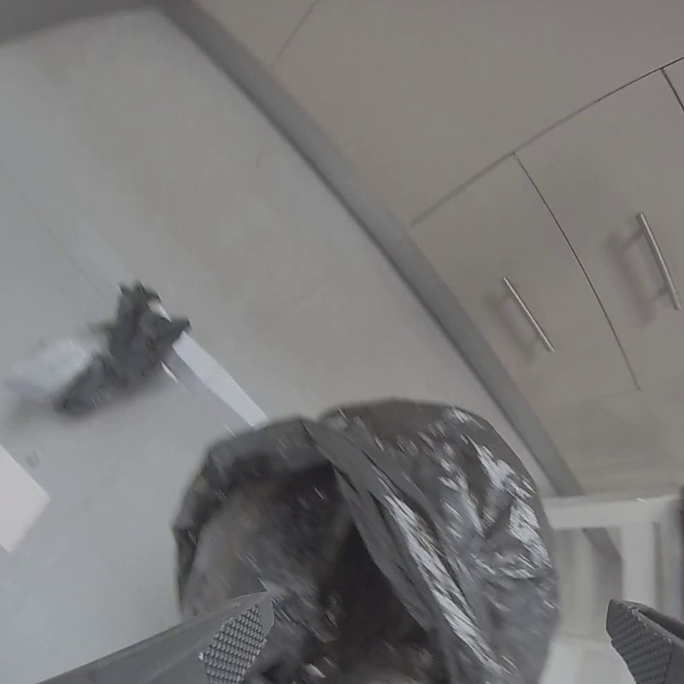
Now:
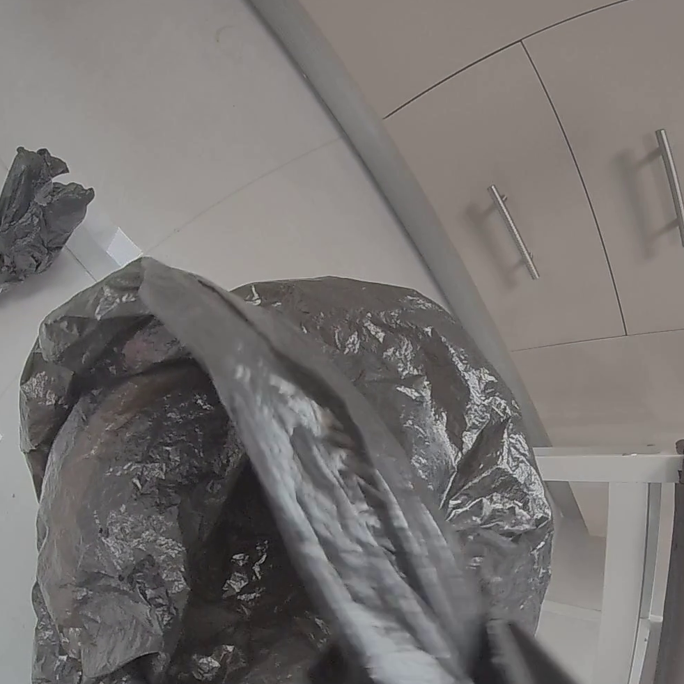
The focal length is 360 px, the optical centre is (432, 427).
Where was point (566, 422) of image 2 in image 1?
[596, 471]
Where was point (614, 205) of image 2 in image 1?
[610, 282]
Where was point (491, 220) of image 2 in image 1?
[507, 306]
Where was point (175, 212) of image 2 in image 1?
[245, 324]
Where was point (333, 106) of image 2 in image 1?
[362, 214]
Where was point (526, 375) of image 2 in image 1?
[554, 433]
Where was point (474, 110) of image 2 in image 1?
[482, 215]
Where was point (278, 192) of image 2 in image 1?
[326, 299]
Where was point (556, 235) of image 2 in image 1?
[564, 312]
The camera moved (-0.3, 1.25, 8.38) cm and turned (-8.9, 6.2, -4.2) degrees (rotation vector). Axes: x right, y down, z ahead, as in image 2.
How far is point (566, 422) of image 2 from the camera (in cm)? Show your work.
Match in image 1: (596, 471)
Lens distortion: too large to triangulate
Depth by eye ≈ 78.3 cm
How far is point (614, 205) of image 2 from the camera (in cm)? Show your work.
Match in image 1: (610, 282)
Lens distortion: too large to triangulate
Depth by eye ≈ 39.8 cm
